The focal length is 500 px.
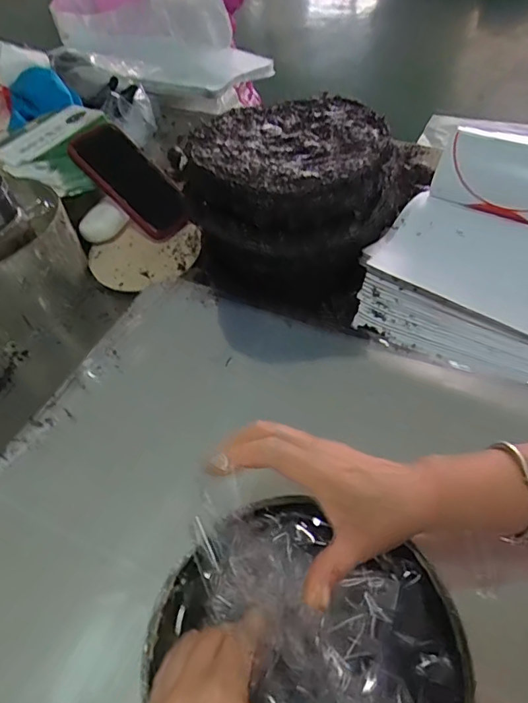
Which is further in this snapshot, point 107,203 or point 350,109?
point 107,203

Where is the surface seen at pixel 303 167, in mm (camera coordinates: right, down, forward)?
(38, -176, 479)

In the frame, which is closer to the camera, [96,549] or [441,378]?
[96,549]

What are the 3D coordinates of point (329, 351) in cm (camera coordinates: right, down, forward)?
(6.7, 0.0, 51.0)

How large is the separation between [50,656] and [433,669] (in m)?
0.257

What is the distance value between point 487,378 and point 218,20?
1.101 meters

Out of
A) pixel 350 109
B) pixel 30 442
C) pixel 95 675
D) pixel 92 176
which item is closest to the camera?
pixel 95 675

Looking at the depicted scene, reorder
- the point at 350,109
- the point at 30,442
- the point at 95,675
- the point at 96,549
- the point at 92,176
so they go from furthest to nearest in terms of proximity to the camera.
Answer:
1. the point at 92,176
2. the point at 350,109
3. the point at 30,442
4. the point at 96,549
5. the point at 95,675

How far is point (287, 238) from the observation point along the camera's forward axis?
1.565 ft

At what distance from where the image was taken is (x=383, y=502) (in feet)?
0.903

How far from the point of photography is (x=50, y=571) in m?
0.386

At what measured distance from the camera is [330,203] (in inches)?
18.14

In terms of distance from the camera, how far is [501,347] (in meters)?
0.457

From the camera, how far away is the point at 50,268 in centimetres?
55.7

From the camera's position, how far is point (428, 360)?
18.73 inches

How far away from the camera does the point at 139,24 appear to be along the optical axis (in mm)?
1237

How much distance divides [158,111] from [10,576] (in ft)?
2.613

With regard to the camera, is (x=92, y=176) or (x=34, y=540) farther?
(x=92, y=176)

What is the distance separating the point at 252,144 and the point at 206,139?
0.164 feet

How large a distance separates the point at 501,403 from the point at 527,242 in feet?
0.634

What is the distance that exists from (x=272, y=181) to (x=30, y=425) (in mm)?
321

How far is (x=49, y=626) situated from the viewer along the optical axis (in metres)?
0.363

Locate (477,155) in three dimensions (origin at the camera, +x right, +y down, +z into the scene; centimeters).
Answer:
(23.8, -21.8, 55.8)
